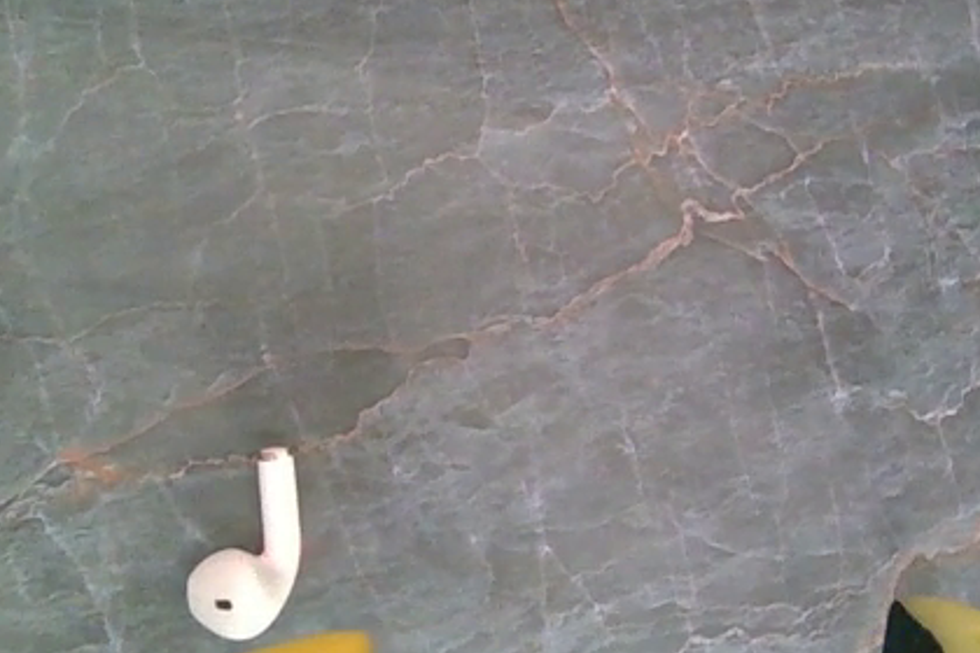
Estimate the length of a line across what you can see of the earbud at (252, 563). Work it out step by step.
True size ≈ 2.8 cm
Opposite edges: (212, 632), (297, 487)
Size in pixels = √((297 - 212)² + (632 - 487)²) = 168 px
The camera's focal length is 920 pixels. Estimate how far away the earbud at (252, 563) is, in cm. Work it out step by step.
Depth = focal length × true size / size in pixels = 920 × 2.8 / 168 = 15.3 cm
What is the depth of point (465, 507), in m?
0.179
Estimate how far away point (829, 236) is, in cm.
20.6
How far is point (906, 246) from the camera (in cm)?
21.2
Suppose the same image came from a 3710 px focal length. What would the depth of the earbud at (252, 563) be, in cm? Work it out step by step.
Depth = focal length × true size / size in pixels = 3710 × 2.8 / 168 = 61.8 cm
